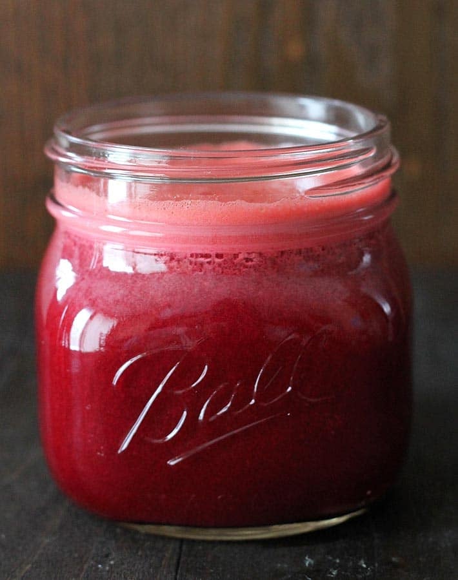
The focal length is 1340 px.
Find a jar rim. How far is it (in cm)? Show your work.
Location: (220, 117)
Edges: (48, 143), (388, 138)
Apparent size = √((388 - 48)² + (143 - 138)²) = 340 px
Physical size ≈ 8.9 cm
Depth = focal length × physical size / apparent size = 1340 × 8.9 / 340 = 35.1 cm
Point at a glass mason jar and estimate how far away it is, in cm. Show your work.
Location: (223, 315)
Edges: (220, 96), (229, 537)
Apparent size = √((229 - 220)² + (537 - 96)²) = 441 px
Physical size ≈ 10.1 cm
Depth = focal length × physical size / apparent size = 1340 × 10.1 / 441 = 30.7 cm
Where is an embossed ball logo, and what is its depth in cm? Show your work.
Location: (219, 396)
Edges: (139, 408), (331, 369)
Apparent size = √((331 - 139)² + (408 - 369)²) = 196 px
Physical size ≈ 4.4 cm
Depth = focal length × physical size / apparent size = 1340 × 4.4 / 196 = 30.1 cm
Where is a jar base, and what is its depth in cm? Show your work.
Location: (242, 531)
Edges: (122, 525), (364, 510)
Apparent size = √((364 - 122)² + (525 - 510)²) = 242 px
Physical size ≈ 5.7 cm
Depth = focal length × physical size / apparent size = 1340 × 5.7 / 242 = 31.6 cm
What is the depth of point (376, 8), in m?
0.467
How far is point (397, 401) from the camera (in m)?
0.322
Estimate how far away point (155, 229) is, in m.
0.301
